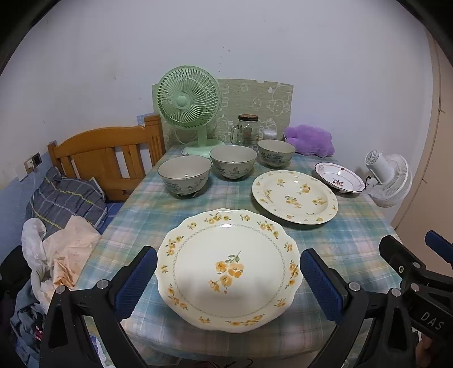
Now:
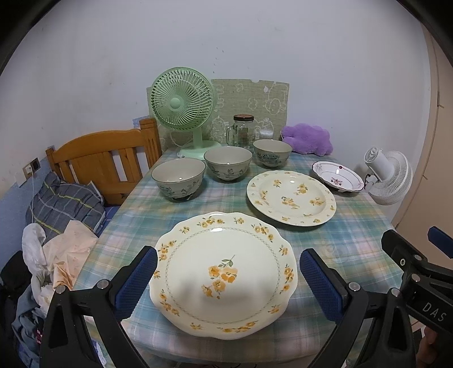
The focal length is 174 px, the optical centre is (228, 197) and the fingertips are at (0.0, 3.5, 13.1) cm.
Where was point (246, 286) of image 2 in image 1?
[252, 281]
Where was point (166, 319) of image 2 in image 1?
[175, 313]
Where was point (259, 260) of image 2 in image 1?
[264, 256]
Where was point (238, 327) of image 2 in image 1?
[245, 321]
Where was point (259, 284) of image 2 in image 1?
[265, 279]
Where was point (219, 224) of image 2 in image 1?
[226, 220]
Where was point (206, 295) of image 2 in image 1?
[213, 289]
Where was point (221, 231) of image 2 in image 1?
[227, 227]
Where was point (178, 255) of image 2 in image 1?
[185, 251]
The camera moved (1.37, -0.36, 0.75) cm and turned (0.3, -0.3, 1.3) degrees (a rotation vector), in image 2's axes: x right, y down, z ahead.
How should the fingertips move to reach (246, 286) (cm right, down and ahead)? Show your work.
In image 1: (252, 281)
Lens distortion: too large to triangulate
Estimated depth ≈ 22.4 cm
Right of the camera ≈ 2.6 cm
Down from the camera ≈ 12.6 cm
Offset = (right, down, depth) − fingertips = (2.6, 12.6, 22.4) − (0.0, 3.5, 13.1) = (2.6, 9.1, 9.3) cm
Between the fingers? no
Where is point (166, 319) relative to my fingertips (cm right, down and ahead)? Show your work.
In image 1: (175, 313)
Lens distortion: too large to triangulate
Estimated depth ≈ 18.4 cm
Right of the camera ≈ -8.4 cm
Down from the camera ≈ 16.6 cm
Offset = (right, down, depth) − fingertips = (-8.4, 16.6, 18.4) − (0.0, 3.5, 13.1) = (-8.4, 13.1, 5.3) cm
Between the fingers? no
